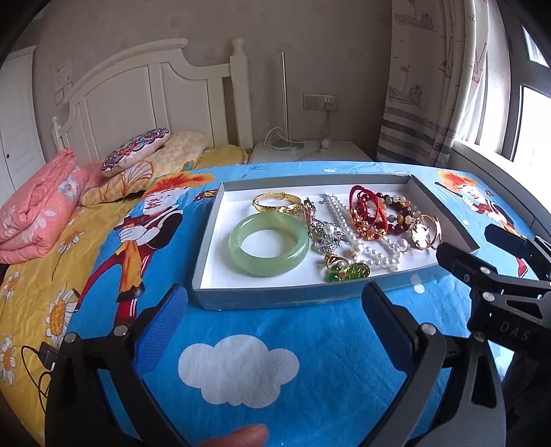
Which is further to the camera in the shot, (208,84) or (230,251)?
(208,84)

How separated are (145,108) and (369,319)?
1.276 m

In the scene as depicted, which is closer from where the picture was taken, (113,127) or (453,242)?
(453,242)

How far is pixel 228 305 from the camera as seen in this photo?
158 millimetres

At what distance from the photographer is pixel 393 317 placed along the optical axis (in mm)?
74

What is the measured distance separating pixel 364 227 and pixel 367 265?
5.8cm

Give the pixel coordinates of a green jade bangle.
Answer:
[269, 244]

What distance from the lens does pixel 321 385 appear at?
0.112 metres

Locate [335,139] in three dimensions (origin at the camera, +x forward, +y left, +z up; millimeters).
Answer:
(1031, -326, 463)

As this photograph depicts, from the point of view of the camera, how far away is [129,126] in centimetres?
91.2

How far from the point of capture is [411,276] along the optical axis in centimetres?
15.4

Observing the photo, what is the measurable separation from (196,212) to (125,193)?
24.48 inches

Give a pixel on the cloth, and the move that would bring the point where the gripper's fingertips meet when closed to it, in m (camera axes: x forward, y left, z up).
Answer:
(241,361), offset (-0.001, 0.024, -0.063)

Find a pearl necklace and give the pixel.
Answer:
(358, 247)

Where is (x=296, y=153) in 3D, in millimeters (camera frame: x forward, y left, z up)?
(861, -93, 310)

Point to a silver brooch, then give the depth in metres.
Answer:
(327, 237), 0.214 metres

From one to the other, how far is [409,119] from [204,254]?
86.9 centimetres

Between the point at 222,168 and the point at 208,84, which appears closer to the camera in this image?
the point at 222,168

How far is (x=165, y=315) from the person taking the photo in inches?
3.21

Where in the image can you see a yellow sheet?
(45, 261)

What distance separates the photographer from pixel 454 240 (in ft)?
0.627

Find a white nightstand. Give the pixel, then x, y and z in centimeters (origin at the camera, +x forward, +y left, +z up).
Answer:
(310, 155), at (84.4, -14.9, 29.8)

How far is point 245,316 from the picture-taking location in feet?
0.526
